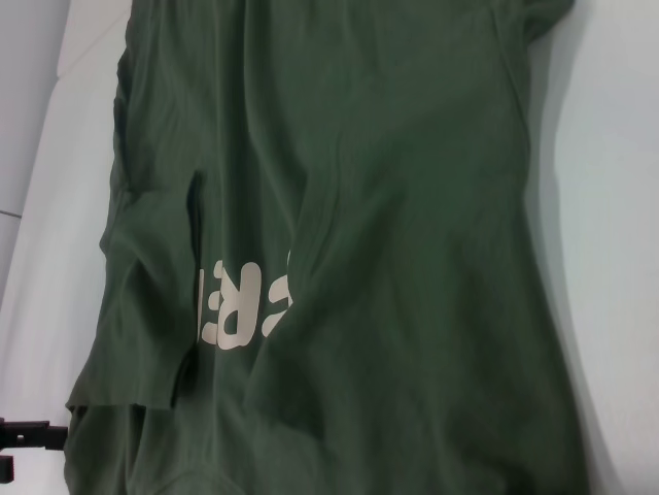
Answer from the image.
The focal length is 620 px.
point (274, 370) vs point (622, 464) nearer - point (622, 464)
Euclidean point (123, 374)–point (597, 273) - 33.2 cm
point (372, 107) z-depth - 31.6 cm
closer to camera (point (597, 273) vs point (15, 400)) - point (597, 273)
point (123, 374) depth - 43.4 cm
